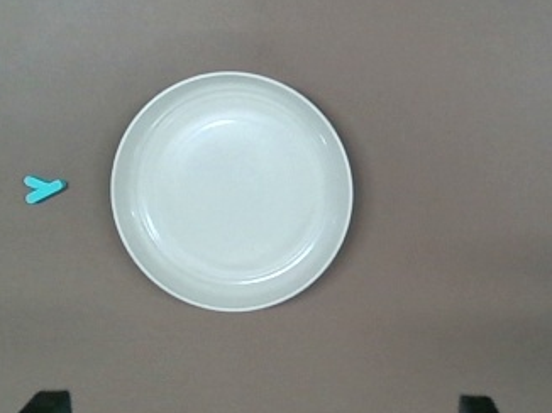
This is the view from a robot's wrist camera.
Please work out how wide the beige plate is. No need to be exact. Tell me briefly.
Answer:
Somewhere near 8 inches.
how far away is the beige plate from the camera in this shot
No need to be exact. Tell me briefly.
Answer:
I'd say 22 inches.
